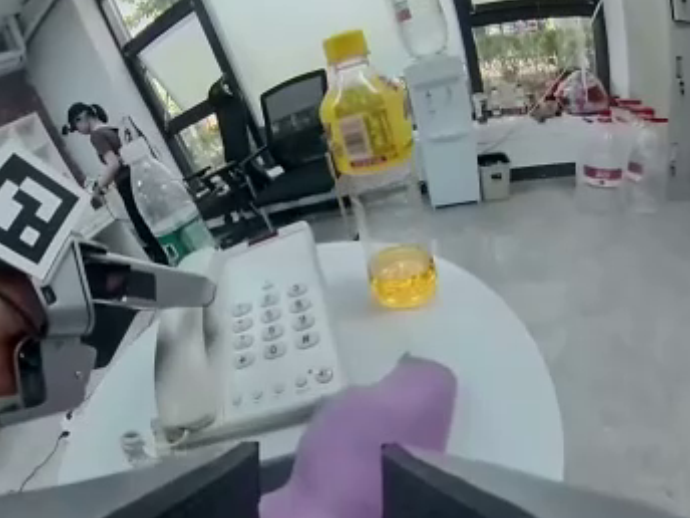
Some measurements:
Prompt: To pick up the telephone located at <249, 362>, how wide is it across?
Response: 16.0 centimeters

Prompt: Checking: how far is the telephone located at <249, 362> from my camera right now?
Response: 24.9 centimeters

